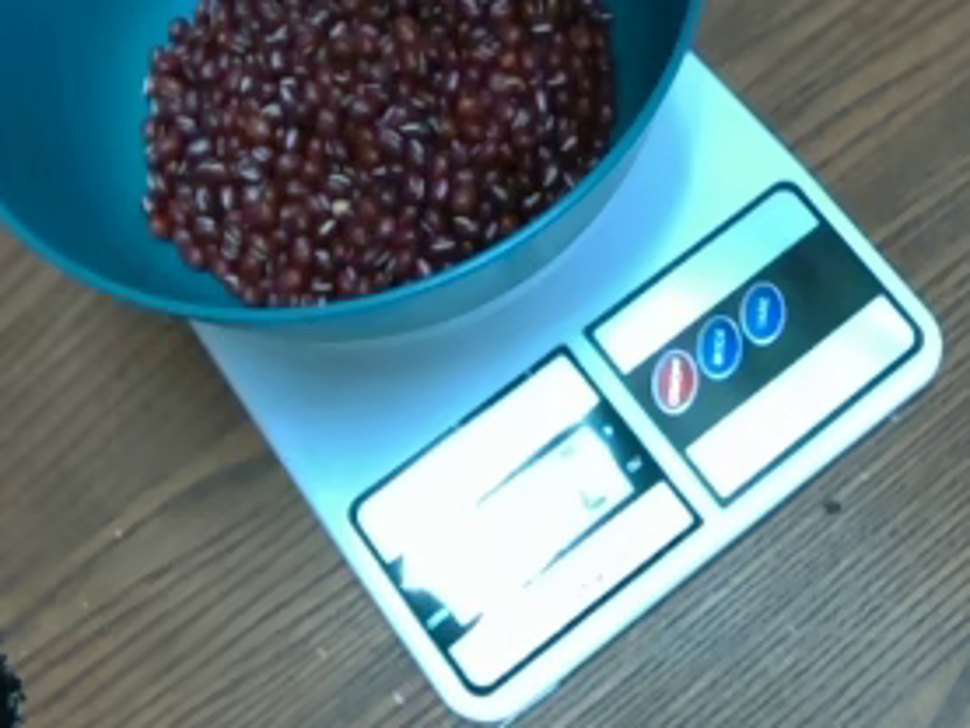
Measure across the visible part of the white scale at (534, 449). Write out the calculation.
Actual span ≈ 15.2 cm
Edge pixels: (334, 537), (828, 198)
Apparent span = √((828 - 334)² + (537 - 198)²) = 599 px
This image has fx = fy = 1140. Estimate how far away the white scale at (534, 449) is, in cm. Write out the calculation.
Depth = focal length × actual span / apparent span = 1140 × 15.2 / 599 = 28.9 cm
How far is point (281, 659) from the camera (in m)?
0.284
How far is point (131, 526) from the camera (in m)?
0.300
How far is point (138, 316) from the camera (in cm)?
32.3
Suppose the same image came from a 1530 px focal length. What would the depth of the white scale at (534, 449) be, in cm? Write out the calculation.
Depth = focal length × actual span / apparent span = 1530 × 15.2 / 599 = 38.8 cm
